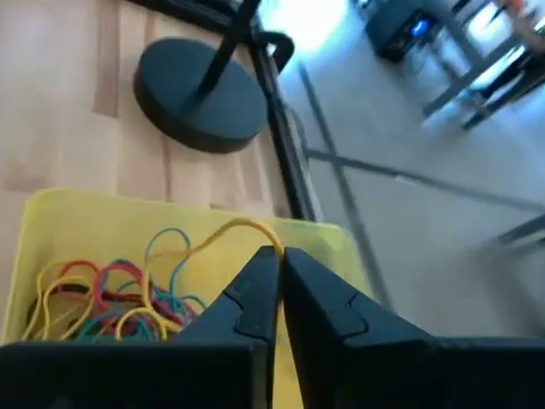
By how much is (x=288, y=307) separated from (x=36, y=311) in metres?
0.201

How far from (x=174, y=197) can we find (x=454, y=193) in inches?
102.64

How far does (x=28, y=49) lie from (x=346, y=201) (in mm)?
1683

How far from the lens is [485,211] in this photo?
269.5 cm

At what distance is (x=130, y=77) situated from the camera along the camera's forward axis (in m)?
0.388

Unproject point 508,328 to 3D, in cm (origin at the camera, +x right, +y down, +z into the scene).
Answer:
(126.9, 67.2, 206.3)

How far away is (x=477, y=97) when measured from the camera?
336.5 centimetres

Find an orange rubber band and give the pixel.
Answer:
(244, 222)

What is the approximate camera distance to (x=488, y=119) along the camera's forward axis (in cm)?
384.0

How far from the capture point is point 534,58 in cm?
299.0

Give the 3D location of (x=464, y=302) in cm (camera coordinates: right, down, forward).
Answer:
(99.6, 51.0, 197.4)

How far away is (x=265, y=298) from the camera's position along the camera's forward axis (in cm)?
7.3

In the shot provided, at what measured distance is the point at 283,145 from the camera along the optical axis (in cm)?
45.0

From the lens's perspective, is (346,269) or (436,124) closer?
(346,269)

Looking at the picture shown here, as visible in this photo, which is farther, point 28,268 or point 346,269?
point 346,269

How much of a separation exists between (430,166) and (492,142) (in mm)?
1346

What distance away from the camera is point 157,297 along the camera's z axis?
25.0cm

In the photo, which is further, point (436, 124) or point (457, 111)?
point (457, 111)
